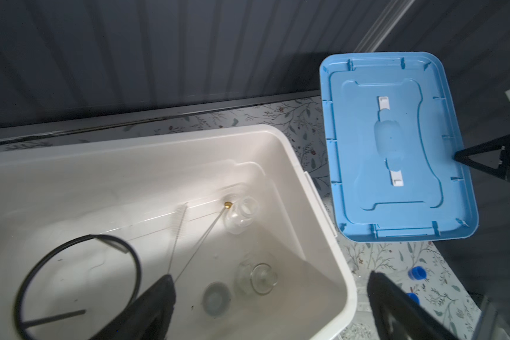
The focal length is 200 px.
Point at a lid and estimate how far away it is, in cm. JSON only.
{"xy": [404, 194], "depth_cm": 35.2}
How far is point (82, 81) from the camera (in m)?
0.324
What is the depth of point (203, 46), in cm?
37.4
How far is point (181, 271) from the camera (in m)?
0.311
